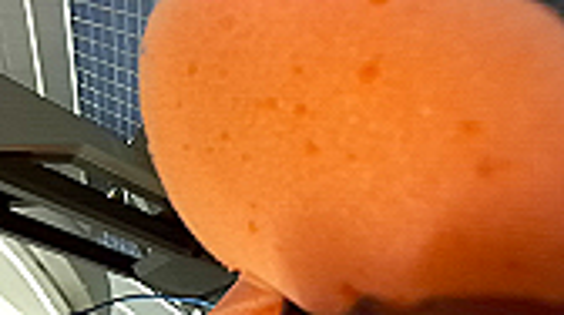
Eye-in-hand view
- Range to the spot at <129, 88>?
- Roughly 86.4 cm.
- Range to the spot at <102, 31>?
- Roughly 84.1 cm.
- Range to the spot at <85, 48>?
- Roughly 89.8 cm.
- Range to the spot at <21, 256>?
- Roughly 51.8 cm.
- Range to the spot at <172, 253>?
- Roughly 32.0 cm.
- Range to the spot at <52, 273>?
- Roughly 53.0 cm.
